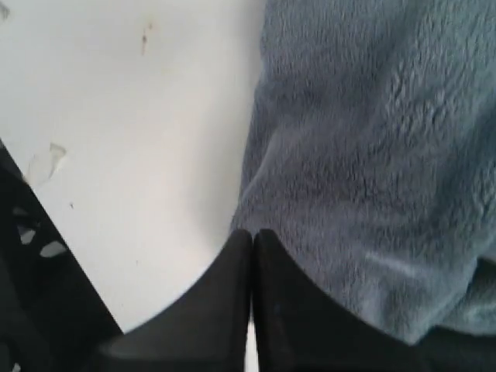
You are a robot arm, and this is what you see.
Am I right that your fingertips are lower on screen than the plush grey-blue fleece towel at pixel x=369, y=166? Yes.
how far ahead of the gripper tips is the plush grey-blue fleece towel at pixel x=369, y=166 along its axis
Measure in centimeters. 3.0cm.
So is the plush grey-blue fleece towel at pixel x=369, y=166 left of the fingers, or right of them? Right.
